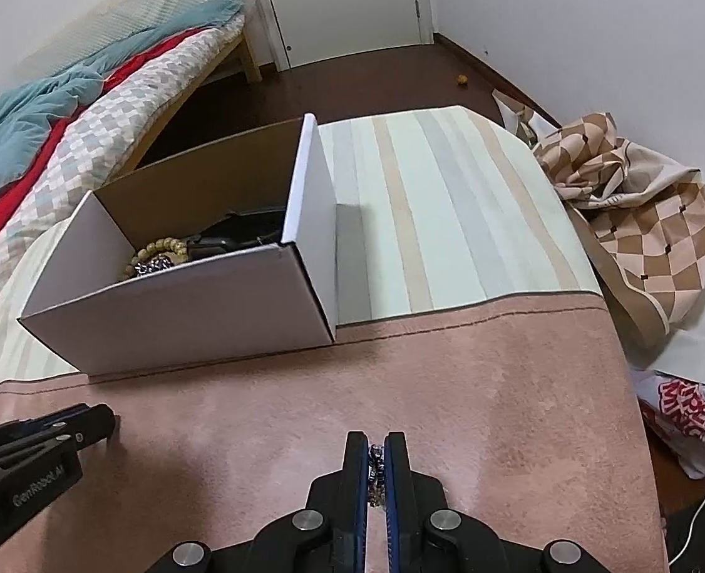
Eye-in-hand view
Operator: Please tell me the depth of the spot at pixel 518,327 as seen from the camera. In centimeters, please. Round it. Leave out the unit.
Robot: 17
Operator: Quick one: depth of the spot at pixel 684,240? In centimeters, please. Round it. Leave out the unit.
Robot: 43
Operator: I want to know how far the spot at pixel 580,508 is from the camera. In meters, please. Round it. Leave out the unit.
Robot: 0.11
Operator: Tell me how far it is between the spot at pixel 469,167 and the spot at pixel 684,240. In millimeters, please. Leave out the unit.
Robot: 451
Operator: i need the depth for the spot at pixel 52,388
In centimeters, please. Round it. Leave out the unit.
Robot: 21
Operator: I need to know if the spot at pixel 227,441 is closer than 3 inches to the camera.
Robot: no
